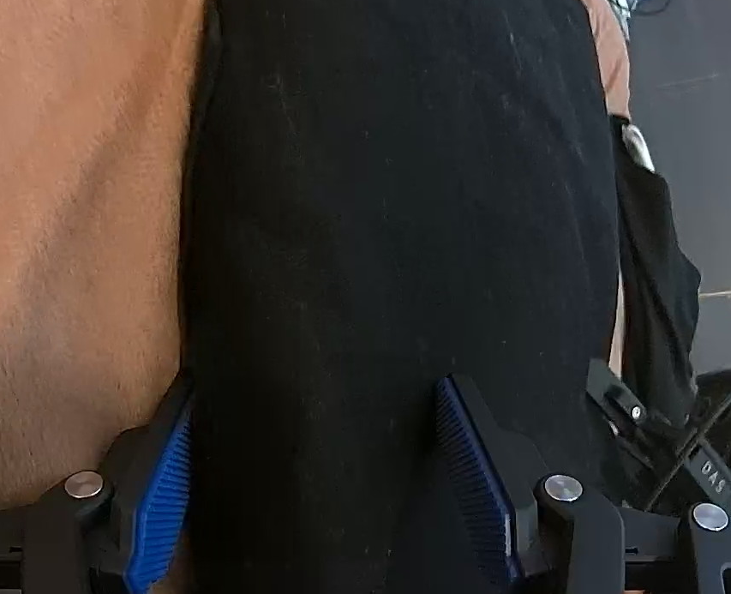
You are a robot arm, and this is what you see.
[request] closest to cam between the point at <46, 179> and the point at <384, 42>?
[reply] That's the point at <46, 179>.
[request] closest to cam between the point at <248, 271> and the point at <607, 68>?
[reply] That's the point at <248, 271>.
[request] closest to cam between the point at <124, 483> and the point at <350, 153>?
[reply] That's the point at <124, 483>.
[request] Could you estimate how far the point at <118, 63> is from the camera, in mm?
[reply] I'd say 91 millimetres.
